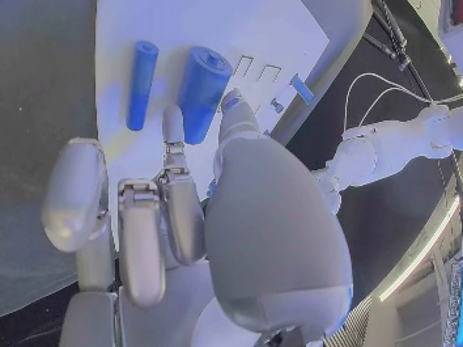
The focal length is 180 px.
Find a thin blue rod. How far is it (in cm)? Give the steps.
Position in the image: (141, 84)
Opposite edges: (135, 130), (147, 42)
Span in the image = sqrt((147 - 135)**2 + (130 - 42)**2) = 89 px
True span ~ 4.9 cm
Distance from the camera = focal length * true span / span in the image = 180 * 4.9 / 89 = 9.9 cm
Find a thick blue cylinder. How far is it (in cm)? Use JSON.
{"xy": [204, 93], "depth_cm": 11.8}
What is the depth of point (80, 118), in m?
0.10
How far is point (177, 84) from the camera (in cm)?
13.6
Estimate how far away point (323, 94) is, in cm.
65.1
